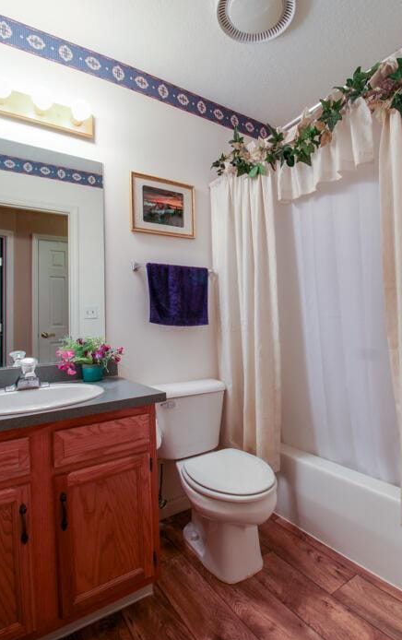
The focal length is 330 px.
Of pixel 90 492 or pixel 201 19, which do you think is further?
pixel 201 19

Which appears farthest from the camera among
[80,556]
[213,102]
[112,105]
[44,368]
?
[213,102]

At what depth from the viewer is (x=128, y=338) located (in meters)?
1.81

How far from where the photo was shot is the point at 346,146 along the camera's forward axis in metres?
1.41

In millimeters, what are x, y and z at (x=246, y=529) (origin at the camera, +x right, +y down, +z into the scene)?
(199, 913, 1431)

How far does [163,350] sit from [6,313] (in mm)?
810

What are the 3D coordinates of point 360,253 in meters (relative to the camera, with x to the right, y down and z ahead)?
(0.71, -0.29, 1.46)

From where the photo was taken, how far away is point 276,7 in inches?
57.4

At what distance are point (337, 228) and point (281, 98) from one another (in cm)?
113

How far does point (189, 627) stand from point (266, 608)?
0.98 ft

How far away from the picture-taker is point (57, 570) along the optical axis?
1092 mm

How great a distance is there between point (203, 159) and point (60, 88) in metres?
0.85

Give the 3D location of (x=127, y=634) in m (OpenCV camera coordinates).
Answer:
(-0.26, 1.12, 1.17)

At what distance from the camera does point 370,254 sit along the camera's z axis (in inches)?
56.1

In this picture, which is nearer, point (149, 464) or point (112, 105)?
point (149, 464)

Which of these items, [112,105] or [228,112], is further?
[228,112]

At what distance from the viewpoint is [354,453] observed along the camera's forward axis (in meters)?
1.55

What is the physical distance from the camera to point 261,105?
2.18m

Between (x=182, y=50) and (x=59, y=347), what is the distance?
162cm

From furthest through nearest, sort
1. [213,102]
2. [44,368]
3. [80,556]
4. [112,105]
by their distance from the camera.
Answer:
1. [213,102]
2. [112,105]
3. [44,368]
4. [80,556]

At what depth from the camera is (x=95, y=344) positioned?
1602 millimetres

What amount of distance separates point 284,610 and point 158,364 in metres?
1.21

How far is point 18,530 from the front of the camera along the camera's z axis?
103cm
